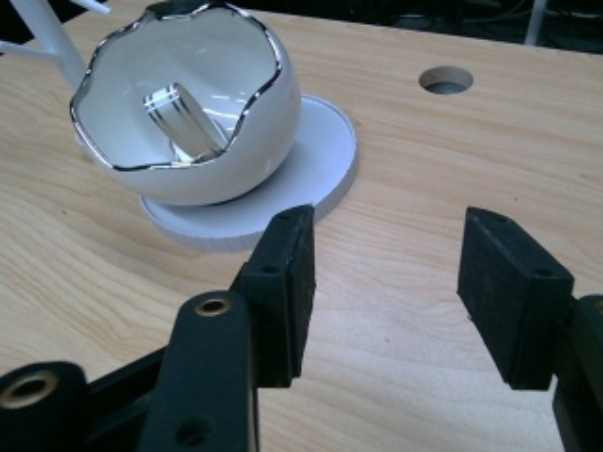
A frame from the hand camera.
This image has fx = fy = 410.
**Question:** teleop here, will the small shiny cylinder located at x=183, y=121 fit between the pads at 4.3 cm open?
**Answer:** Yes

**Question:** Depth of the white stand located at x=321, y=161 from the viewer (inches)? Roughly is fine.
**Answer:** 12 in

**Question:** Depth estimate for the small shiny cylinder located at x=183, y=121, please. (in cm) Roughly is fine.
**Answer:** 20 cm

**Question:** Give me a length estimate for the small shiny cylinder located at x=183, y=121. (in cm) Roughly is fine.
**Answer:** 4 cm

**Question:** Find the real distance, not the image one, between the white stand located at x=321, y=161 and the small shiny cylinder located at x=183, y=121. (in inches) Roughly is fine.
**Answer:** 5 in

